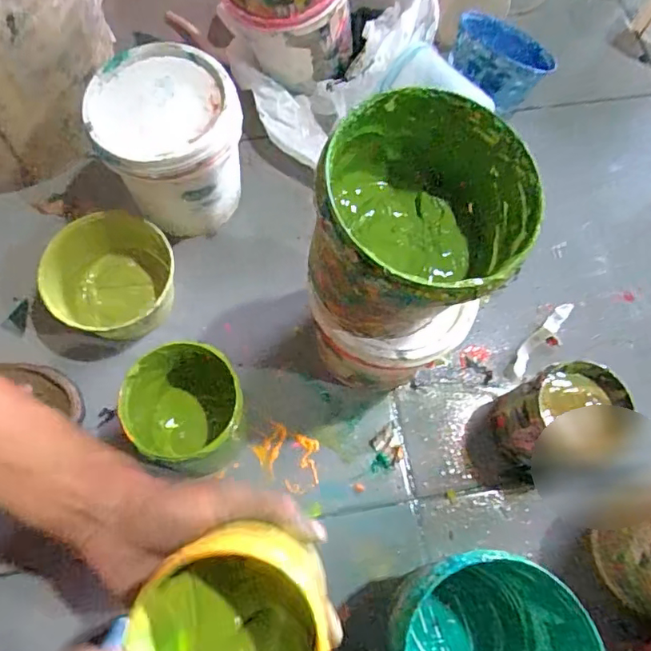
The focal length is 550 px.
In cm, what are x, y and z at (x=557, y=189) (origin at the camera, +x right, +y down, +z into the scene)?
(24.6, -14.4, 59.0)

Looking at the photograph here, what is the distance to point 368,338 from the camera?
15.67 inches

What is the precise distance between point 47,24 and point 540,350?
51.6cm

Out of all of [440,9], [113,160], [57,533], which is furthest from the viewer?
[440,9]

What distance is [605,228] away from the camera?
1.922 ft

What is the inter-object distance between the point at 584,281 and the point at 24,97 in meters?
0.553

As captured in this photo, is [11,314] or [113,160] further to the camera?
[11,314]

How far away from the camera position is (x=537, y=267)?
21.99 inches

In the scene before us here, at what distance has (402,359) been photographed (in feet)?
1.295

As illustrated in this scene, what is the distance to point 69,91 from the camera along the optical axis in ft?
1.714

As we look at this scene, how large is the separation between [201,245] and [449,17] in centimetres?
37.5

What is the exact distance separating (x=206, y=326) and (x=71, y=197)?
20.7cm

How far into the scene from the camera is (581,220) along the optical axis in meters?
0.584

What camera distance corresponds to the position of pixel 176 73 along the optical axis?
469 millimetres

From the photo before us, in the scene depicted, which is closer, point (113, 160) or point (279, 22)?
point (113, 160)

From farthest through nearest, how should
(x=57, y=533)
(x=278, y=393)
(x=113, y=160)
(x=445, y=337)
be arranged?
(x=278, y=393) → (x=113, y=160) → (x=445, y=337) → (x=57, y=533)

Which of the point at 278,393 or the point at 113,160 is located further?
the point at 278,393

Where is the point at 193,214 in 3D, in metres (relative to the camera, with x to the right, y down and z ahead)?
(-0.126, -0.106, 0.529)

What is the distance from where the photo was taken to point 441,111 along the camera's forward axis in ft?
1.069

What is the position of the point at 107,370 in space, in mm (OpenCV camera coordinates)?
(-199, 41, 506)

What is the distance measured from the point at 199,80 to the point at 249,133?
0.137m

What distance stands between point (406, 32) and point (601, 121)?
25.7 cm

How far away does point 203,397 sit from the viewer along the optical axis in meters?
0.471
